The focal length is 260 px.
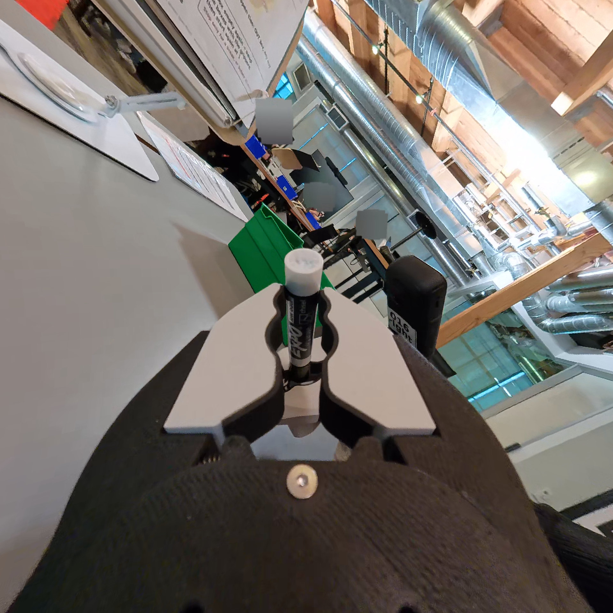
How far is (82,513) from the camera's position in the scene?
0.160ft

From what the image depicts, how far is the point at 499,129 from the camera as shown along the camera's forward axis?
7.563ft

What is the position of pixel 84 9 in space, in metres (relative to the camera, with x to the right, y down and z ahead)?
(-2.432, -3.255, 2.821)

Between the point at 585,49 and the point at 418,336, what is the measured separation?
12.296 ft

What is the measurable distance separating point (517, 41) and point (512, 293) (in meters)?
2.555

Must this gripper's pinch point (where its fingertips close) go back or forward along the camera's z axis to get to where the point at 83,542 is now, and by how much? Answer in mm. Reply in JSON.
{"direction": "back", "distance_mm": 99}

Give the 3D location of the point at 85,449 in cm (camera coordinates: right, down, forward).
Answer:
(-11.5, 7.4, 13.3)

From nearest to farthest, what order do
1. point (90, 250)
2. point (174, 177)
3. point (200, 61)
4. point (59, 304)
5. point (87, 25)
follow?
point (59, 304)
point (90, 250)
point (200, 61)
point (174, 177)
point (87, 25)

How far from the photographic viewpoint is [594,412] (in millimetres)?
2310

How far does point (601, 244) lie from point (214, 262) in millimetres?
3524

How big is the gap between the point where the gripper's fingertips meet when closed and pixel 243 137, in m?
0.376

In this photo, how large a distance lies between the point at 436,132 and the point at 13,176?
5363mm

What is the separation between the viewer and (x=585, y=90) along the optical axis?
6.602ft

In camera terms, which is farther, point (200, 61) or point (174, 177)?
point (174, 177)

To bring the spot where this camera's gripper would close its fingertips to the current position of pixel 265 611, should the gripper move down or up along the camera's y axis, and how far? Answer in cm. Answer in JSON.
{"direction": "down", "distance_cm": 5.2}

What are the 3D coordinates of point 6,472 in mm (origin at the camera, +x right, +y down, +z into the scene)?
(-125, 69, 107)

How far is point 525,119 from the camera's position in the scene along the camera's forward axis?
6.910 ft

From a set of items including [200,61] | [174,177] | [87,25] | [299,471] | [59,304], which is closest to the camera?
[299,471]

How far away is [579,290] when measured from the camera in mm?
2610

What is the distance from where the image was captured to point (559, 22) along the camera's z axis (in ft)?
7.318

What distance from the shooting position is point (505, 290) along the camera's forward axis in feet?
8.634

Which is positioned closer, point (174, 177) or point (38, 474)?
point (38, 474)

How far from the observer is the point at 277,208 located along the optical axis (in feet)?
10.738

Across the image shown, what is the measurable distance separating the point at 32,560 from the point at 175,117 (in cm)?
293.8

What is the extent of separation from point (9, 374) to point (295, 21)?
1.705 ft

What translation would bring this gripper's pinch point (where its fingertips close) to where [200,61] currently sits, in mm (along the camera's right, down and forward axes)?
(-117, -266, 144)

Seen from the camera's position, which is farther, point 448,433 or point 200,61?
point 200,61
